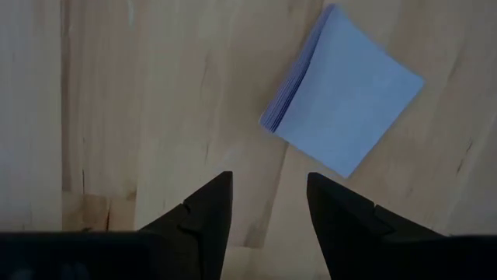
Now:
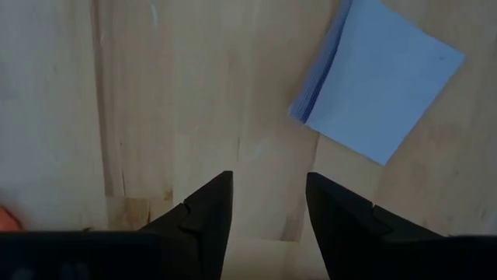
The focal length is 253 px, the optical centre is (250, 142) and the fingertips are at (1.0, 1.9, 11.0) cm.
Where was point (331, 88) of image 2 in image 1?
[302, 100]
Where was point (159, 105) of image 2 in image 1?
[128, 104]
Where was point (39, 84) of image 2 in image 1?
out of view
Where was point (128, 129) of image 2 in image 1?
[93, 125]
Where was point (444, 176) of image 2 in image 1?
[401, 192]
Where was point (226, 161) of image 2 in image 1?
[194, 165]
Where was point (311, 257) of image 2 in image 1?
[274, 264]
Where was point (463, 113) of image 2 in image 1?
[420, 134]
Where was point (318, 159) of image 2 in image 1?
[285, 168]
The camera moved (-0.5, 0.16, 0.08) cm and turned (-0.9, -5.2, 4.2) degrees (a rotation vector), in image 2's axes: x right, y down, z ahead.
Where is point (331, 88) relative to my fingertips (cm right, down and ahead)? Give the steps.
Same point in image 1: (302, 100)
Lens distortion: small
With the camera's turn undone = (302, 100) rotated by (0.9, 5.2, -4.2) degrees = (323, 90)
Shift in x = 323 - 331 = -8 px, too small to triangulate
Depth ~ 14.9 cm
Right of the camera = (x - centre x) * depth / focal length = (331 - 250) * 14.9 / 253 = 4.8 cm
Down from the camera = (y - centre y) * depth / focal length = (88 - 142) * 14.9 / 253 = -3.2 cm
From the fingertips = (right, down, depth) - fingertips = (4.8, -3.2, 14.9) - (1.0, 1.9, 11.0) = (3.8, -5.1, 3.9) cm
Is that point where the fingertips would close? no
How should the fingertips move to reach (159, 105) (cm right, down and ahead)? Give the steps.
Same point in image 1: (128, 104)
Lens distortion: small
With the camera's turn undone = (128, 104) rotated by (0.9, 5.2, -4.2) degrees = (152, 109)
Shift in x = 152 - 159 = -7 px, too small to triangulate
Depth ~ 15.4 cm
Right of the camera = (x - centre x) * depth / focal length = (159 - 250) * 15.4 / 253 = -5.5 cm
Down from the camera = (y - centre y) * depth / focal length = (105 - 142) * 15.4 / 253 = -2.3 cm
From the fingertips = (right, down, depth) - fingertips = (-5.5, -2.3, 15.4) - (1.0, 1.9, 11.0) = (-6.5, -4.2, 4.4) cm
Is that point where the fingertips would close? no
